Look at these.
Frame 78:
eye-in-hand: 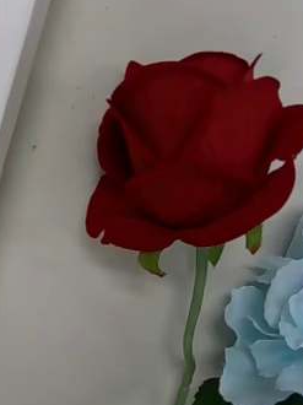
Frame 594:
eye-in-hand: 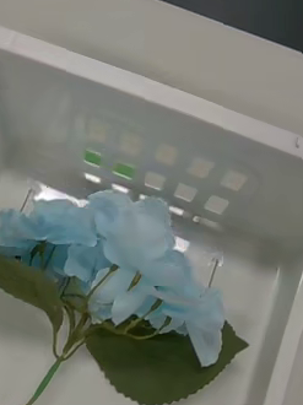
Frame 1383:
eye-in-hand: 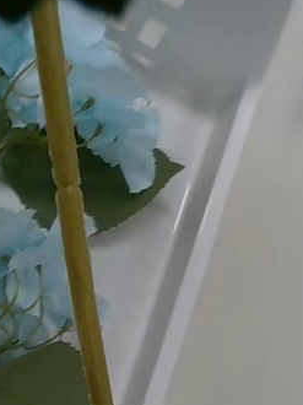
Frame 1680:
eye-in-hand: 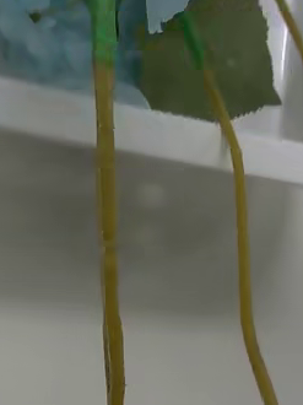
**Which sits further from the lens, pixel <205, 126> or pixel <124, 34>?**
pixel <124, 34>

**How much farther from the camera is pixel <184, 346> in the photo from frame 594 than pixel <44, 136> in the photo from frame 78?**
12.1 cm

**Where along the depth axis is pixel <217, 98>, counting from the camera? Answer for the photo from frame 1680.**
~27.0 cm

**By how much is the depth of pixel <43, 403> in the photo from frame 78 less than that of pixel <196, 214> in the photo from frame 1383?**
10.4 cm

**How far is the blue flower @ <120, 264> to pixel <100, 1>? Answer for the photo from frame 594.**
~28.3 cm

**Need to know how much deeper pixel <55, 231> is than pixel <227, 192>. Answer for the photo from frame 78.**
~4.5 cm

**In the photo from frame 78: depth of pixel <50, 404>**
~23.0 cm

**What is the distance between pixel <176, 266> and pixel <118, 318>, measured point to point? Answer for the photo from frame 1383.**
~5.2 cm

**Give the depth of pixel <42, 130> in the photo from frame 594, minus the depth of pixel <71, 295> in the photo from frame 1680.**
8.8 cm

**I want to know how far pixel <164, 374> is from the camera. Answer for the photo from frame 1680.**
~27.8 cm

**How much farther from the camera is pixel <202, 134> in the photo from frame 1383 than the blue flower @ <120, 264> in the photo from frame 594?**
8.2 cm

